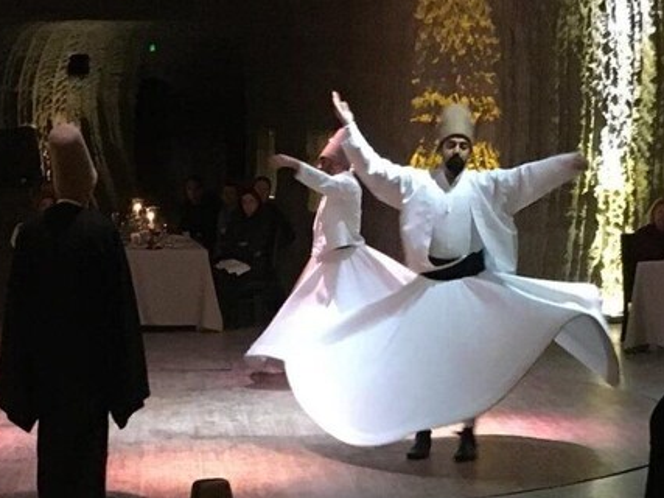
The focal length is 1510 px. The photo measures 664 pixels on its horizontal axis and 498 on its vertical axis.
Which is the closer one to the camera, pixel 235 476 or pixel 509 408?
pixel 235 476

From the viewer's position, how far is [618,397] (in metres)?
9.11

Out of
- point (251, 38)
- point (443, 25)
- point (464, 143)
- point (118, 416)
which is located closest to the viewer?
point (118, 416)

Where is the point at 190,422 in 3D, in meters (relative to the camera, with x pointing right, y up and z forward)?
(-0.78, -0.96, 8.37)

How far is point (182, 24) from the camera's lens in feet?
65.1

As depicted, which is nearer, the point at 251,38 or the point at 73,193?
the point at 73,193

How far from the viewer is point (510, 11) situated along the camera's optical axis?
11.6 metres

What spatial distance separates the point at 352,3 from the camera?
44.7ft

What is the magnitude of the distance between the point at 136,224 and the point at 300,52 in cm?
416

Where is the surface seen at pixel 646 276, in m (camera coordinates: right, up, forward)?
(2.23, -0.19, 10.65)

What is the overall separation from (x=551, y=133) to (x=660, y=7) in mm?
1644

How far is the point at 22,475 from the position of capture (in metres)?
7.11

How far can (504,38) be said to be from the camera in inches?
451

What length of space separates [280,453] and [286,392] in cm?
179

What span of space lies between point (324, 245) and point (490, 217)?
1.79 metres

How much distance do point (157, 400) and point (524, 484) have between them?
9.60 ft

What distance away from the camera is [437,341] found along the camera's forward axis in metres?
7.35

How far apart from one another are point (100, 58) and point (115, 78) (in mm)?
370

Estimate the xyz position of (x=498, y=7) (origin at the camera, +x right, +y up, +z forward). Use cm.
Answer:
(126, 183, 1137)

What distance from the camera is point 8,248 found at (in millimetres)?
19838

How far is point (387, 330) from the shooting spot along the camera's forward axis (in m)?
7.52

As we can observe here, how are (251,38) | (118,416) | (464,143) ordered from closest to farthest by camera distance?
(118,416) < (464,143) < (251,38)

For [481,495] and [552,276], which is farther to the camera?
[552,276]
